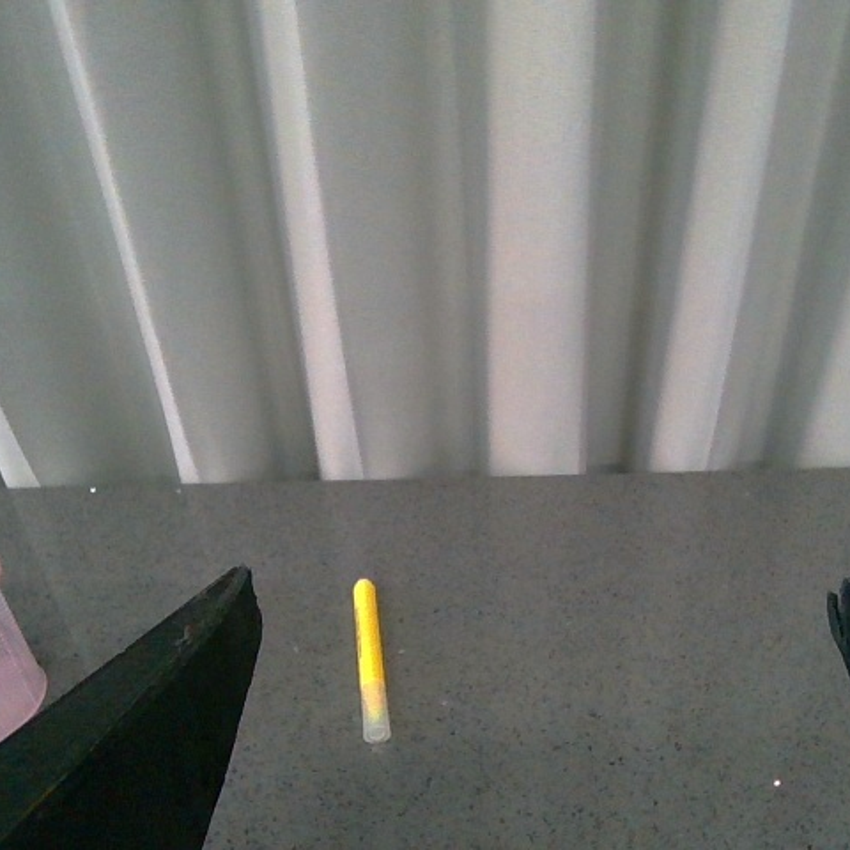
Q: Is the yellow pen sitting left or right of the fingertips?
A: Left
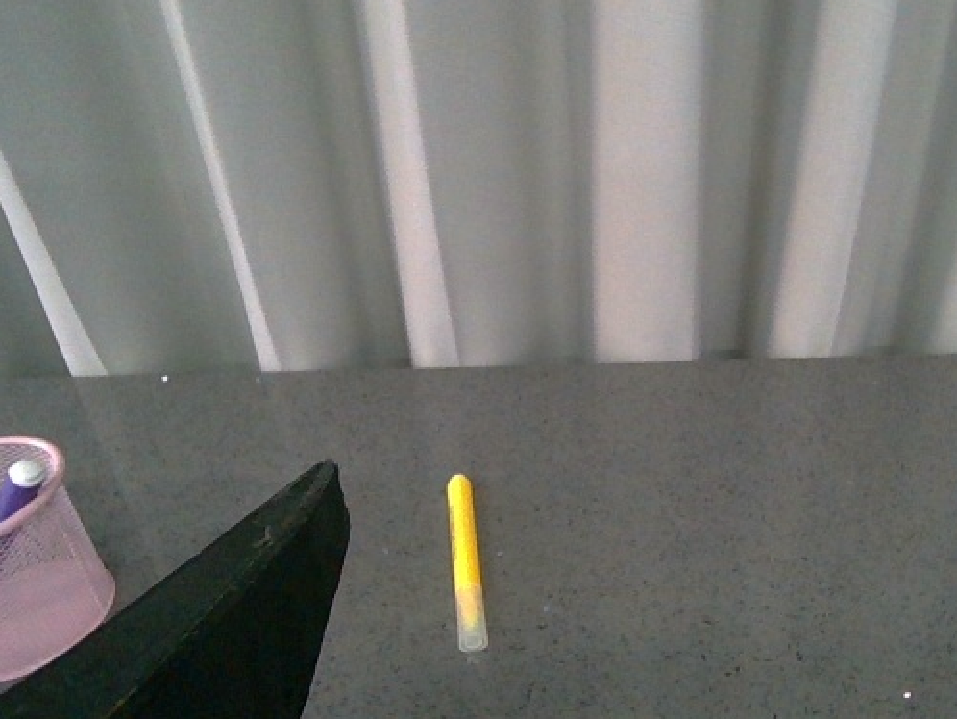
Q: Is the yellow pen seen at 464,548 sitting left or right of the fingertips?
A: Left
